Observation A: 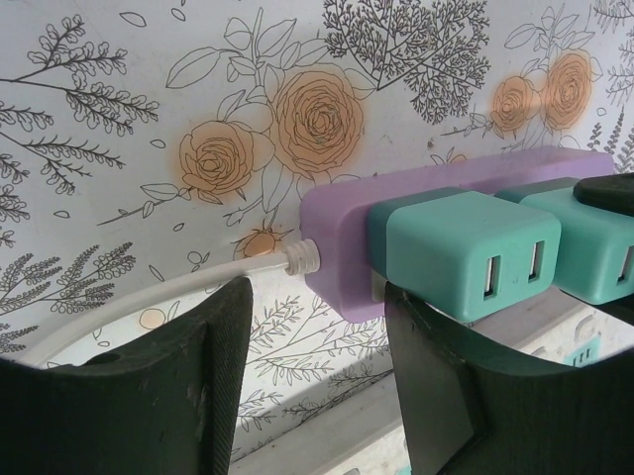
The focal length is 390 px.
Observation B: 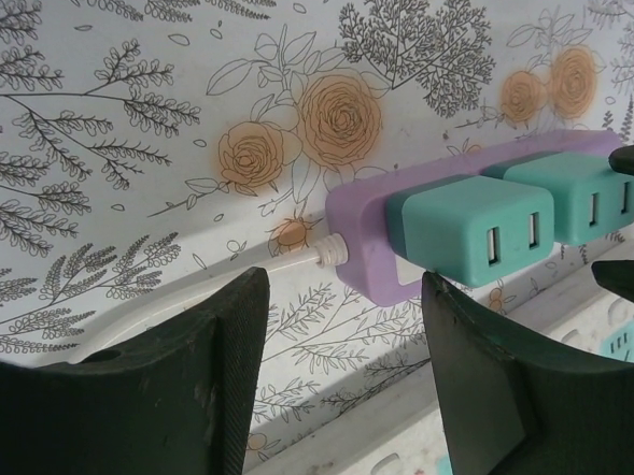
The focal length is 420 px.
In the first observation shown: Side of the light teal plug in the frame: right.
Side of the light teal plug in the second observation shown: right.
